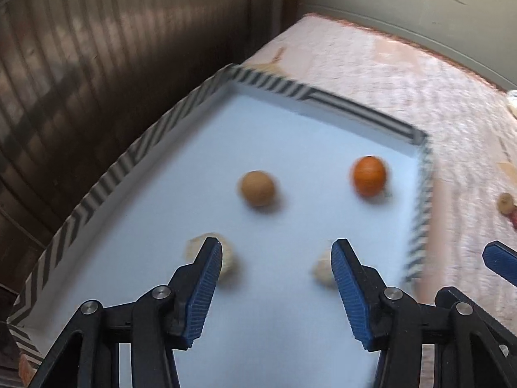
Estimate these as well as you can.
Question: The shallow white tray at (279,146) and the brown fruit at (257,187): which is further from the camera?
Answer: shallow white tray

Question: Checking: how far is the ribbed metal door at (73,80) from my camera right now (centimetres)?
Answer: 19

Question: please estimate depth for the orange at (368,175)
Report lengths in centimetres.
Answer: 18

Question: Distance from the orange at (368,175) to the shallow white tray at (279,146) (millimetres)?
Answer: 88

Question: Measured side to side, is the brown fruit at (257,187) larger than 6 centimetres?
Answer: No.

